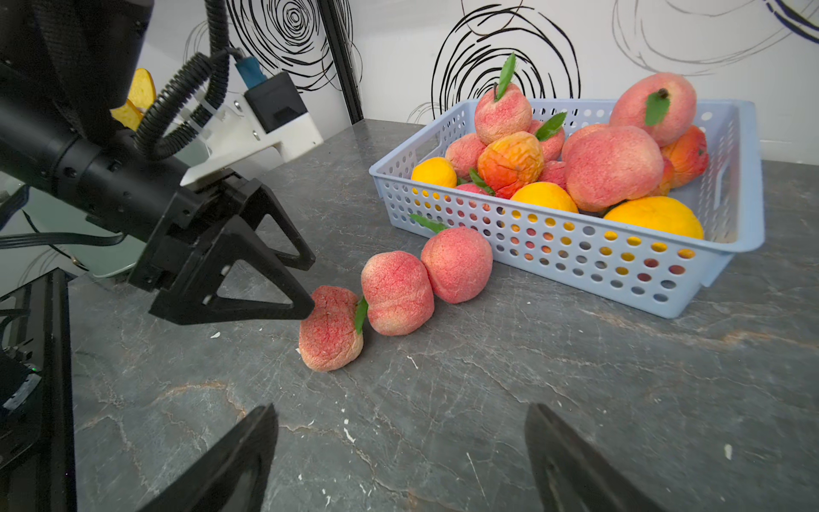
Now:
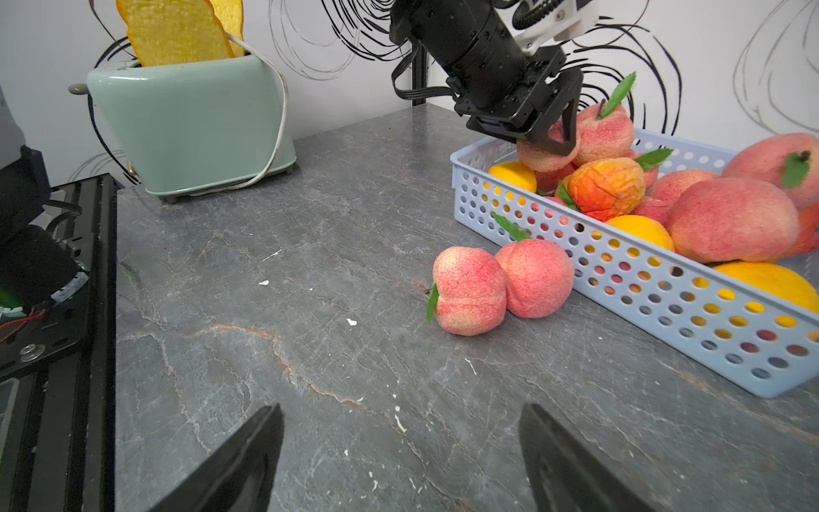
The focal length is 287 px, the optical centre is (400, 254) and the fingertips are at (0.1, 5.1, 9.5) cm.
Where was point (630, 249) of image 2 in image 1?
[529, 216]
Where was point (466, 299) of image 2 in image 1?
[388, 301]
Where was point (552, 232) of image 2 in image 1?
[468, 217]
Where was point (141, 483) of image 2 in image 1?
out of view
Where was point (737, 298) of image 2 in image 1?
[619, 237]
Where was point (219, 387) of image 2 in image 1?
[177, 449]
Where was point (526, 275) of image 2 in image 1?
[445, 264]
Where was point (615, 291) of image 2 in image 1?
[533, 256]
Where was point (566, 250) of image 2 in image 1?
[484, 230]
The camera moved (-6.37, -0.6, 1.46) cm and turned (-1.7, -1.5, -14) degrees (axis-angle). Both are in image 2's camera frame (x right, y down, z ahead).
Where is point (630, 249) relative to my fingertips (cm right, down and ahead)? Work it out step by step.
Match in image 1: (529, 216)
Lens distortion: small
Corrected for the turn = (529, 216) rotated by (1.7, 1.5, 14) degrees = (545, 241)
Shift in x = 545 - 630 = -85 px
Pixels from centre = 545 - 400 = 145 px
Depth = (focal length * move right - pixels from centre * move ahead) / shift = (287 * (-6.37) - 145 * 1.46) / (-85) = (-1828.19 - 211.7) / (-85) = -2039.89 / (-85) = 24.0 cm
Right of the camera = (x - centre x) * depth / focal length = (630 - 400) * 24.0 / 287 = 19.2 cm
Down from the camera = (y - centre y) * depth / focal length = (249 - 254) * 24.0 / 287 = -0.4 cm
From the fingertips = (right, down, depth) - fingertips = (19.2, -0.4, 24.0) - (0.1, 5.1, 9.5) = (19.1, -5.5, 14.5) cm
Between the fingers? no
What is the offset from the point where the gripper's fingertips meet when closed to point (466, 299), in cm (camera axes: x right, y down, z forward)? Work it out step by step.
Match in image 1: (388, 301)
Lens distortion: small
Corrected for the turn = (388, 301) rotated by (1.7, 1.5, 14) degrees = (386, 289)
Shift in x = 386 - 466 = -80 px
Pixels from centre = 386 - 400 = -14 px
Depth = (focal length * move right - pixels from centre * move ahead) / shift = (287 * (-6.37) - (-14) * 1.46) / (-80) = (-1828.19 - (-20.44)) / (-80) = -1807.75 / (-80) = 22.6 cm
Right of the camera: about 5.2 cm
Down from the camera: about 3.3 cm
From the fingertips = (right, down, depth) - fingertips = (5.2, 3.3, 22.6) - (0.1, 5.1, 9.5) = (5.1, -1.8, 13.1) cm
Between the fingers? no
